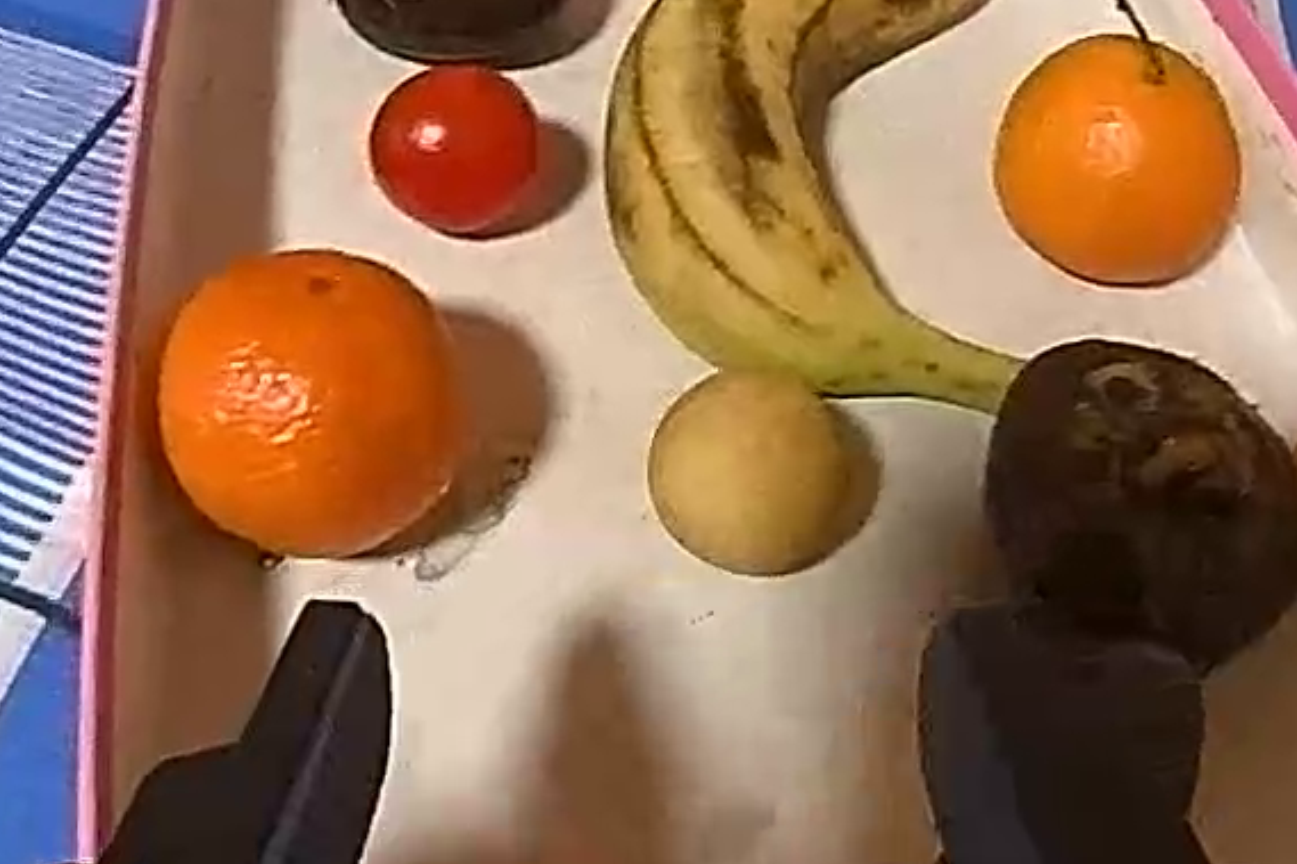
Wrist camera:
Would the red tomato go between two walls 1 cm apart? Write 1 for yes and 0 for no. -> 0
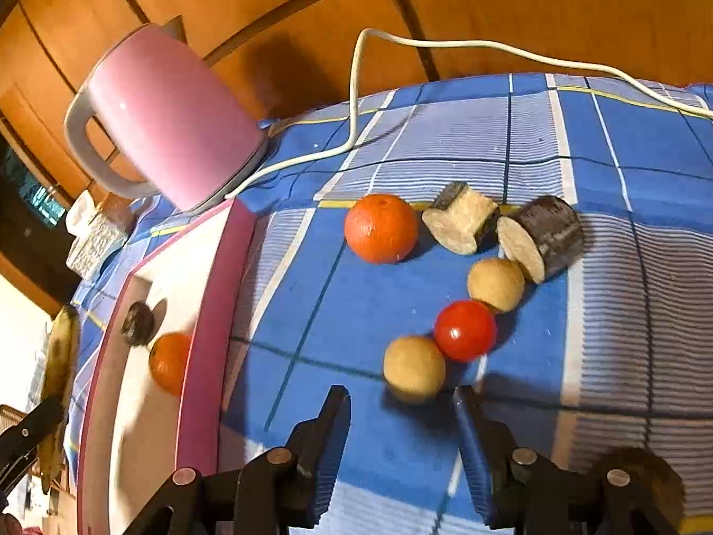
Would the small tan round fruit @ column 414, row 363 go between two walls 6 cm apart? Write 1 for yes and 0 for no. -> 1
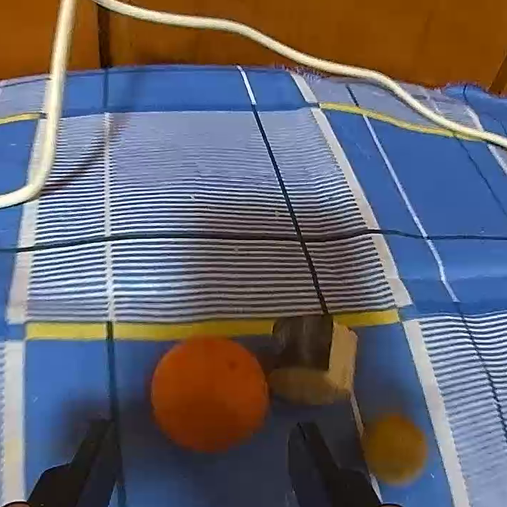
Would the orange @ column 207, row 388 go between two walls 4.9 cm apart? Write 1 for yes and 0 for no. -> 1
